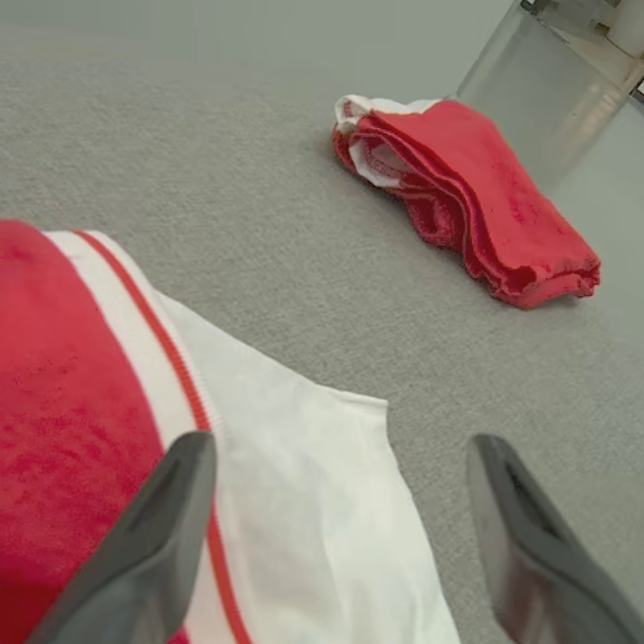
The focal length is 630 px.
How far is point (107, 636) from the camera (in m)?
0.071
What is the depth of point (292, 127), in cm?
37.2
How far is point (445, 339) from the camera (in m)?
0.296
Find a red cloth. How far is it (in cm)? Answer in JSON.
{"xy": [483, 214], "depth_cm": 32.9}
